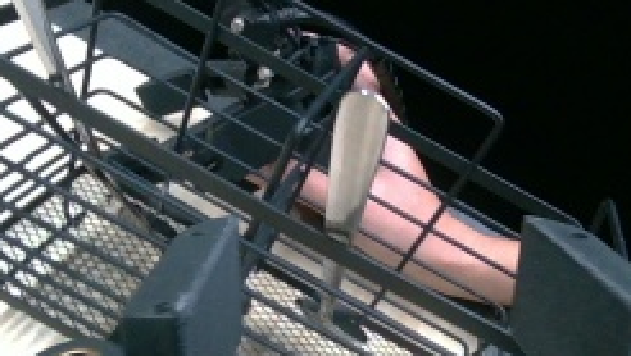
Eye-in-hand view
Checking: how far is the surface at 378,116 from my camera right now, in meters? The surface at 378,116 has a depth from the camera of 0.11 meters.
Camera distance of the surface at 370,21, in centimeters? The depth of the surface at 370,21 is 119 centimeters.
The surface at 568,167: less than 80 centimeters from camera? No.
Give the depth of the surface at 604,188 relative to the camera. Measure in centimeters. The surface at 604,188 lies at roughly 119 centimeters from the camera.
